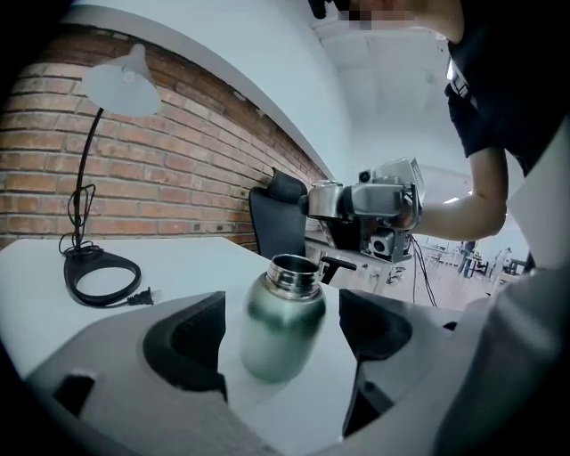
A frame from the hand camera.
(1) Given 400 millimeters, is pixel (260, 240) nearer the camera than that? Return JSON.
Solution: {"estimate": false}
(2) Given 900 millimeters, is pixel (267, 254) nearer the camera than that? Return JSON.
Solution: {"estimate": true}
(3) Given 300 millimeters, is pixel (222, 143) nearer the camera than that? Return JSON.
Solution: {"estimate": false}
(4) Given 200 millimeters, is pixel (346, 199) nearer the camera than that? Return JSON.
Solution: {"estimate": true}
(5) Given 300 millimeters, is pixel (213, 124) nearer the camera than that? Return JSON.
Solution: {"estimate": false}
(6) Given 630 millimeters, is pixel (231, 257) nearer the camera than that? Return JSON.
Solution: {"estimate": true}
